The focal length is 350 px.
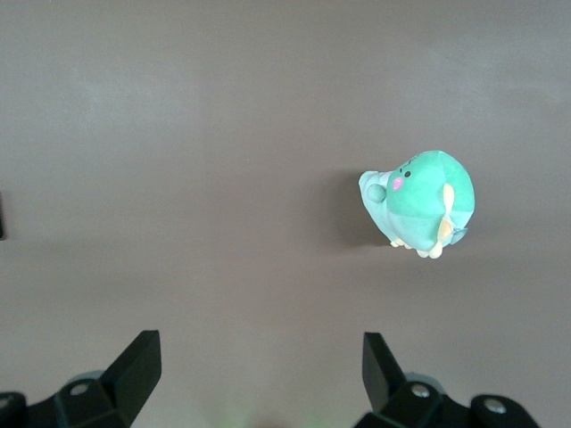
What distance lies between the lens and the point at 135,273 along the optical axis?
598mm

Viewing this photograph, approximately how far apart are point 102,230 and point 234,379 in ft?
1.180

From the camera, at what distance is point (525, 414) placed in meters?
0.094

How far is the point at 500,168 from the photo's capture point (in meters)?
0.572

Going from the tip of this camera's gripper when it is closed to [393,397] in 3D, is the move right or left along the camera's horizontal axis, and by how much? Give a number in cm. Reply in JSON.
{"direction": "right", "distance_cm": 4.3}

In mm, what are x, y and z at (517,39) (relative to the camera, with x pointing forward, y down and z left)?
(532, -274, -358)

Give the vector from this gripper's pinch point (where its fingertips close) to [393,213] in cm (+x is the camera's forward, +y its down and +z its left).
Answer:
(27.9, -6.2, -14.6)

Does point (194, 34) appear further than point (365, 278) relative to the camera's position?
No

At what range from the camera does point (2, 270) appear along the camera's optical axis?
0.593 metres

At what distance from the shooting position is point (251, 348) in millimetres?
631

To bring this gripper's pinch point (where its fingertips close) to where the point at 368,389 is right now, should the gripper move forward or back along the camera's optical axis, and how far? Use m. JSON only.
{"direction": "back", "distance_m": 0.020}

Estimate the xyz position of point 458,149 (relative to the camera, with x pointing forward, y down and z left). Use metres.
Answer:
(0.564, -0.109, -0.280)

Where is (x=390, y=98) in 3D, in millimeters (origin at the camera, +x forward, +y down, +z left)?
(546, -186, -163)

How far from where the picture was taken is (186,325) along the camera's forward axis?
0.620 m

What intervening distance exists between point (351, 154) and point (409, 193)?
0.176m

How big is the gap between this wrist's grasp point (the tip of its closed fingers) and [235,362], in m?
0.526

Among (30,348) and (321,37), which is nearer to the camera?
(321,37)

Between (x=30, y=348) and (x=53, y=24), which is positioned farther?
(x=30, y=348)

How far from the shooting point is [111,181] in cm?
56.5

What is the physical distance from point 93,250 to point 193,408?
353mm

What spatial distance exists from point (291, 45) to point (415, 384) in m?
0.526

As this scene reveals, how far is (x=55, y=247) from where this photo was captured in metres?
0.586

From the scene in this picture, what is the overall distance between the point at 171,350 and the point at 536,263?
675mm

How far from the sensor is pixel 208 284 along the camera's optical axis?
605mm

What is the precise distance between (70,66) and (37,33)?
64 mm
